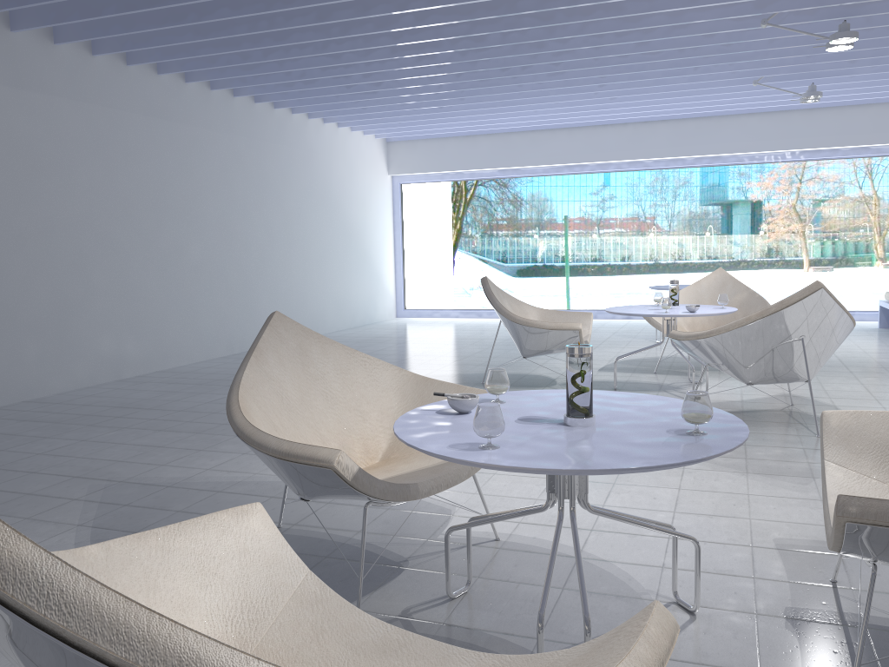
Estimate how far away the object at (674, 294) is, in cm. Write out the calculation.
Endpoints: (674, 279), (674, 306)
Real span ≈ 17.7 cm
Apparent span = 306 − 279 = 27 px
Focal length ≈ 770 px
Distance from the camera = focal length × real span / apparent span = 770 × 17.7 / 27 = 504.8 cm
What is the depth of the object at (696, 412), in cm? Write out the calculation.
Endpoints: (696, 390), (696, 435)
Real span ≈ 9.9 cm
Apparent span = 435 − 390 = 45 px
Distance from the camera = focal length × real span / apparent span = 770 × 9.9 / 45 = 169.4 cm
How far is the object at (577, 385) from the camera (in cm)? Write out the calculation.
Endpoints: (579, 344), (579, 426)
Real span ≈ 19.2 cm
Apparent span = 426 − 344 = 82 px
Distance from the camera = focal length × real span / apparent span = 770 × 19.2 / 82 = 180.3 cm
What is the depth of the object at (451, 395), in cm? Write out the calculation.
Endpoints: (433, 394), (472, 396)
Real span ≈ 10.2 cm
Apparent span = √((472 − 433)² + (396 − 394)²) = 39 px
Distance from the camera = focal length × real span / apparent span = 770 × 10.2 / 39 = 201.4 cm
